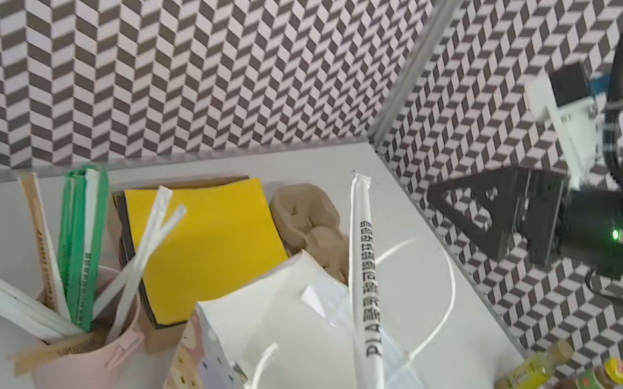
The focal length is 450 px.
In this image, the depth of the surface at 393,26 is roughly 86.3 centimeters.
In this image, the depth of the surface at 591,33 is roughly 67.7 centimeters.
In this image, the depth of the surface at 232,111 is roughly 81.0 centimeters.
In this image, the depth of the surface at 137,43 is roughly 64.1 centimeters.
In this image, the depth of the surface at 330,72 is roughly 86.7 centimeters.
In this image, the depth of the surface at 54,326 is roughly 46.5 centimeters.
